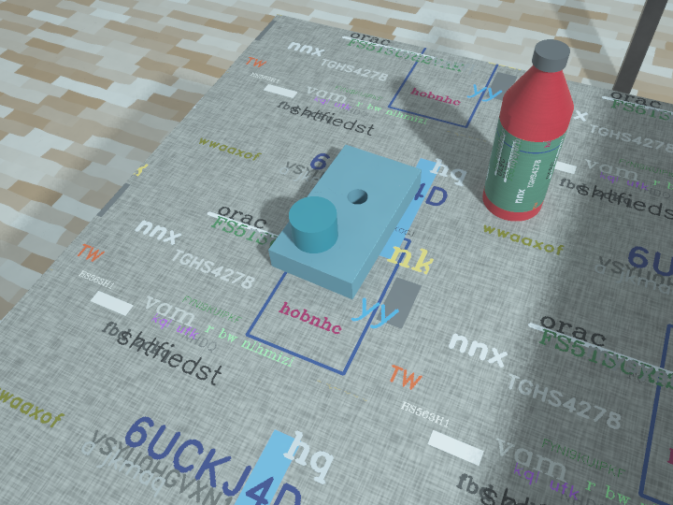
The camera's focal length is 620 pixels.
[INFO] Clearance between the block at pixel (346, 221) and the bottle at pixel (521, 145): 7.1 centimetres
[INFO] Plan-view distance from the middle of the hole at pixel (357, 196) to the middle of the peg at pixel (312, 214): 6.8 centimetres
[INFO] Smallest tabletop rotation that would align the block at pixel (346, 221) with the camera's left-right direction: 62°
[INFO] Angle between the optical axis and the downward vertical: 37°
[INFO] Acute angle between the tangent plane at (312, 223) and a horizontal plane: 0°
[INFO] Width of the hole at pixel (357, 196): 2.2 centimetres
